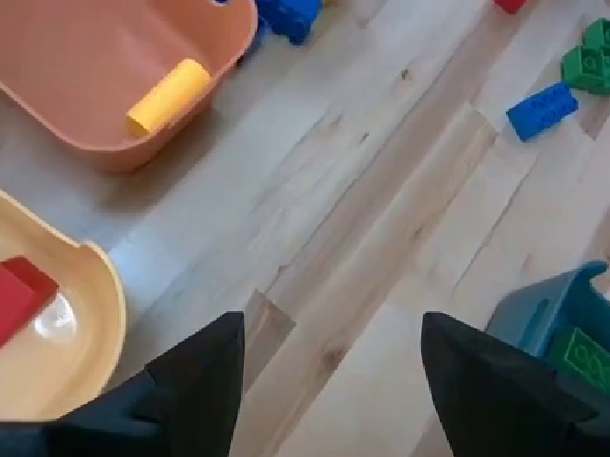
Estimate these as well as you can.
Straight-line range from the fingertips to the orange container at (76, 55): 0.30 meters.
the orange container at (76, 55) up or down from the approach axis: Up.
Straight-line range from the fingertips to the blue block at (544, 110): 0.41 meters.
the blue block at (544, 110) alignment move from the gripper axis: Right 0.22 meters; up 0.04 meters.
